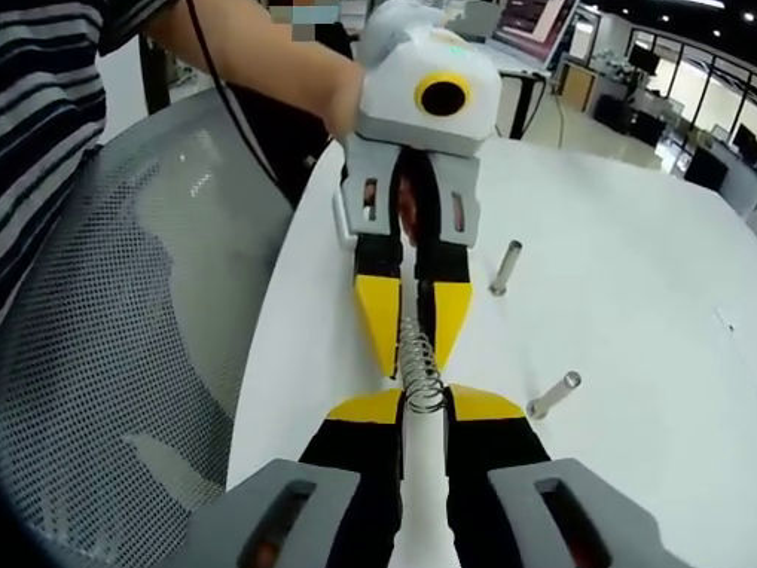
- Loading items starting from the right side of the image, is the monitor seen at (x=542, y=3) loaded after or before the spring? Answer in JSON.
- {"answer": "before"}
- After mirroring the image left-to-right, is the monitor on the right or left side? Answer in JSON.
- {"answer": "left"}
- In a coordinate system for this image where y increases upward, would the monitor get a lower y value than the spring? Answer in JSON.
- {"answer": "no"}
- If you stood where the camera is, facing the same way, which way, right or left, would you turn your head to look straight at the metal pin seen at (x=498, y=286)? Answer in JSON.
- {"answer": "right"}
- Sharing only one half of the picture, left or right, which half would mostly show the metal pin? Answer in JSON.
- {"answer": "right"}
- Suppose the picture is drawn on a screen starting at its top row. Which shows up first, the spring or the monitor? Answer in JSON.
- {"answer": "the monitor"}
